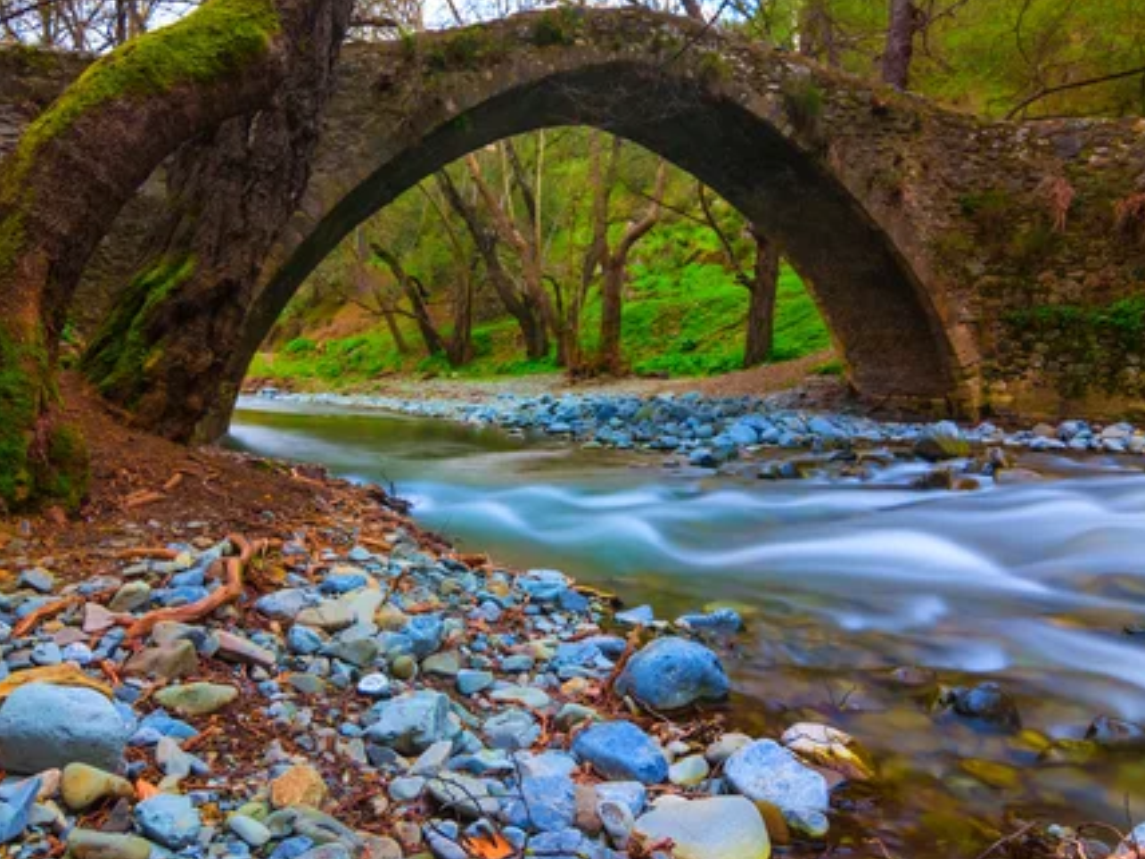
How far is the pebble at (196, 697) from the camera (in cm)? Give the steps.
Endpoints: (155, 699), (238, 692)
Actual size ~ 16.7 cm
Size in the image = sqrt((238 - 155)**2 + (699 - 692)**2) = 83 px
Focal length ~ 850 px
Distance from the camera = focal length * actual size / size in the image = 850 * 16.7 / 83 = 171.0 cm
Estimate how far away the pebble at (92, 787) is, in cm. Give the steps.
Endpoints: (58, 787), (134, 787)
Actual size ~ 11.6 cm
Size in the image = 134 - 58 = 76 px
Distance from the camera = focal length * actual size / size in the image = 850 * 11.6 / 76 = 129.7 cm
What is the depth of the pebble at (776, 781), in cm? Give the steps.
Endpoints: (726, 758), (829, 826)
Actual size ~ 26.9 cm
Size in the image = sqrt((829 - 726)**2 + (826 - 758)**2) = 123 px
Distance from the camera = focal length * actual size / size in the image = 850 * 26.9 / 123 = 185.9 cm
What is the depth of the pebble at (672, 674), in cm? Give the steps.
Endpoints: (615, 681), (729, 681)
Actual size ~ 31.6 cm
Size in the image = 729 - 615 = 114 px
Distance from the camera = focal length * actual size / size in the image = 850 * 31.6 / 114 = 235.6 cm
